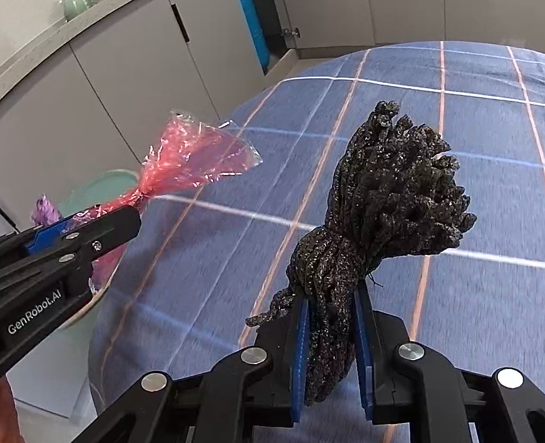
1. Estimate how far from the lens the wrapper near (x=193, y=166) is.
Depth: 18.3 cm.
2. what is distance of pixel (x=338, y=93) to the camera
30.4 cm, roughly.
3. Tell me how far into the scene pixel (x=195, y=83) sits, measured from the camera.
Pixel (x=195, y=83) sits about 106.9 cm away.
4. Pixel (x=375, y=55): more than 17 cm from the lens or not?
yes
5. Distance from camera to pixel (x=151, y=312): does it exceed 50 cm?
no
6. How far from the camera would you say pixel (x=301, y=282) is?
Looks like 11.0 cm.
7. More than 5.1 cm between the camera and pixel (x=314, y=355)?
yes
